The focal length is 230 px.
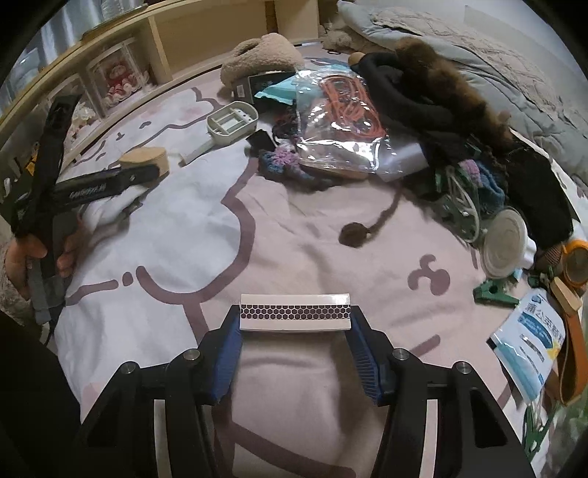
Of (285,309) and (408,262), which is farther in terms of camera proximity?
(408,262)

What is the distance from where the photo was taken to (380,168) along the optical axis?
0.174 m

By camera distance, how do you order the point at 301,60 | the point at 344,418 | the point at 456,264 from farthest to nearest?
the point at 301,60
the point at 456,264
the point at 344,418

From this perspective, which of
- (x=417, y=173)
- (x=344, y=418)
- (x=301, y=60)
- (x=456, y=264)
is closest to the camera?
(x=344, y=418)

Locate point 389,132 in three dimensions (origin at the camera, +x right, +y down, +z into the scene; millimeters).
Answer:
(79, -103, 161)

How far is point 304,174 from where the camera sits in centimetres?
18.4

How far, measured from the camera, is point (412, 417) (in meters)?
0.045

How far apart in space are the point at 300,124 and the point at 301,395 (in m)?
0.195

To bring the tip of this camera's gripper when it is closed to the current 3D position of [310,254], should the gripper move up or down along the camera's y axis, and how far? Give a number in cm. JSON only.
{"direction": "up", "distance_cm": 3.6}

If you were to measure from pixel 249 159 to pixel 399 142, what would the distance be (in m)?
0.149

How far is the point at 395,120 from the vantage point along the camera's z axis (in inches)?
6.19

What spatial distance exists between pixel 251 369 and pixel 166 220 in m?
0.148

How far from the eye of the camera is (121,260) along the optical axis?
15.5 centimetres

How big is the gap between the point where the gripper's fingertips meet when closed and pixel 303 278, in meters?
0.024

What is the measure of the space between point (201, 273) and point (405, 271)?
5.41 inches

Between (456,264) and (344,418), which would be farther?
(456,264)

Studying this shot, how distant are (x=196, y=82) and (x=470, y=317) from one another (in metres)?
0.689

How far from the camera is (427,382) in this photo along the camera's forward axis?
0.062 meters

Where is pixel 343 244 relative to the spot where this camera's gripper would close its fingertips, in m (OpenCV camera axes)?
(0.030, -0.043, 0.022)

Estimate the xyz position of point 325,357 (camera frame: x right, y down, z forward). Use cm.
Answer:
(1.5, 5.6, 11.4)

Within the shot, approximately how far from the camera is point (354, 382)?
0.343 feet

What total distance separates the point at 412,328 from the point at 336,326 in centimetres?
5.0

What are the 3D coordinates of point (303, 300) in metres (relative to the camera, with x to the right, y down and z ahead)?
(0.004, 0.024, 0.112)

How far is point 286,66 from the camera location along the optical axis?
0.891 ft

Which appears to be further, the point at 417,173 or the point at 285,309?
the point at 417,173

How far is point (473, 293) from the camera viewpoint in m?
0.126

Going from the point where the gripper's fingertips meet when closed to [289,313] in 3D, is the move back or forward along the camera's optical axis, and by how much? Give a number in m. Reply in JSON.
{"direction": "back", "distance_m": 0.020}
